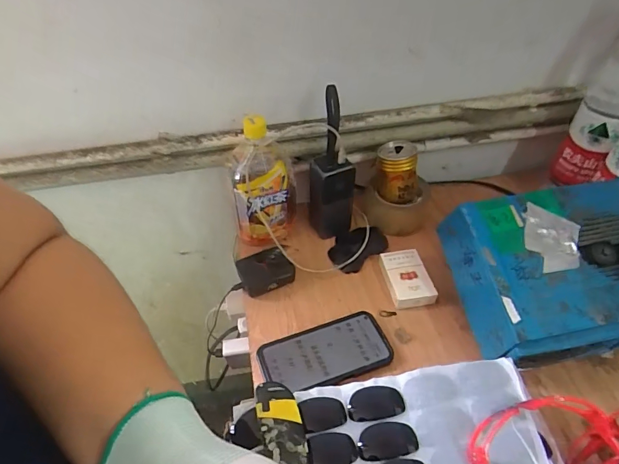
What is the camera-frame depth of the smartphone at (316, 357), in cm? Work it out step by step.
Edge pixels: (262, 377), (385, 335)
True size parallel to the image plane ~ 16.5 cm
Size in the image = sqrt((385 - 262)**2 + (377 - 335)**2) = 130 px
Focal length ~ 420 px
Distance = focal length * true size / size in the image = 420 * 16.5 / 130 = 53.3 cm
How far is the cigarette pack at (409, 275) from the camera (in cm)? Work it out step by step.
Edge pixels: (399, 250), (418, 307)
True size parallel to the image plane ~ 8.6 cm
Size in the image = sqrt((418 - 399)**2 + (307 - 250)**2) = 60 px
Distance = focal length * true size / size in the image = 420 * 8.6 / 60 = 60.2 cm
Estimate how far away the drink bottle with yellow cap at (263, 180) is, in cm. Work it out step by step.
Edge pixels: (253, 115), (269, 244)
True size parallel to the image plane ~ 19.0 cm
Size in the image = sqrt((269 - 253)**2 + (244 - 115)**2) = 130 px
Distance = focal length * true size / size in the image = 420 * 19.0 / 130 = 61.4 cm
